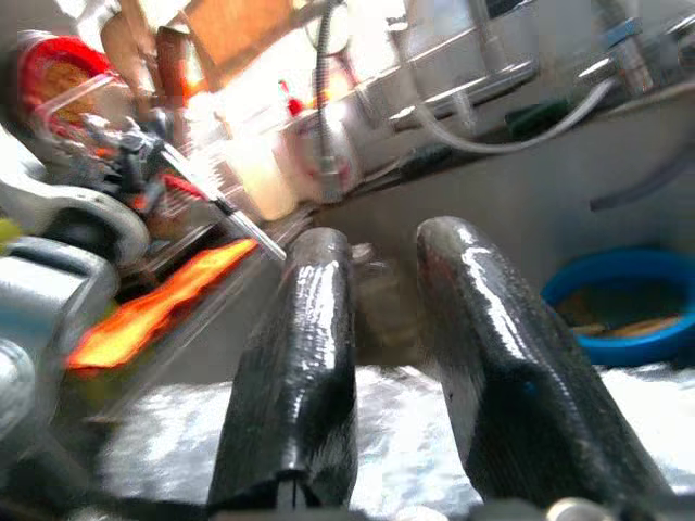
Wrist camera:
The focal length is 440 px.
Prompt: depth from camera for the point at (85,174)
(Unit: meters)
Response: Estimated at 0.301m.

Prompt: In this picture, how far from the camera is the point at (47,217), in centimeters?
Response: That's 27.6cm.

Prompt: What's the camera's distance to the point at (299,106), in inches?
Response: It's about 25.1in away.

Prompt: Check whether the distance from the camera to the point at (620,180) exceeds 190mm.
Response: Yes

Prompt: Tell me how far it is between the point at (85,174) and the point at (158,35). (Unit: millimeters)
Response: Around 468mm.

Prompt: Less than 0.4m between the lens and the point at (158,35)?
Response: No

